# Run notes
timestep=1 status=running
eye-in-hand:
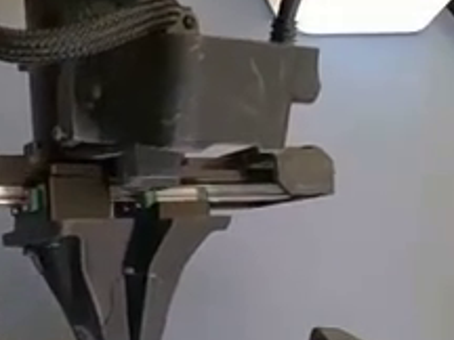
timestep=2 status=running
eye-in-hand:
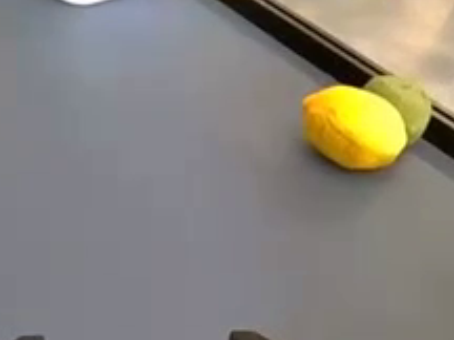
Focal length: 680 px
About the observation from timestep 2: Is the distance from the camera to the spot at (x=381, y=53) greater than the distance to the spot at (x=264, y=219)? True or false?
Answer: true
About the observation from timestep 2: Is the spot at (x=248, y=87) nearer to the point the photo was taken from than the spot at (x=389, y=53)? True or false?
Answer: true
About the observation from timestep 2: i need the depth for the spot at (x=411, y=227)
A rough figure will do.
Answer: That's 0.49 meters.
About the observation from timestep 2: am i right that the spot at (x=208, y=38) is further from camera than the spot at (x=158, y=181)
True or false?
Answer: true
